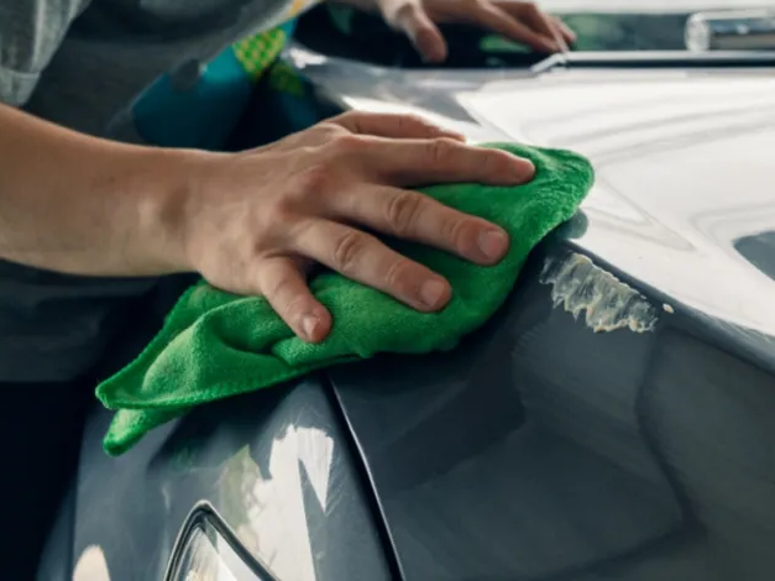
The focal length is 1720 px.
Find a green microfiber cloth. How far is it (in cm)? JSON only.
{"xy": [361, 314], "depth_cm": 90.9}
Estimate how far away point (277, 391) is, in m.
0.935
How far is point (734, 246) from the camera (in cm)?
95.4
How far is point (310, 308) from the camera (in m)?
0.911
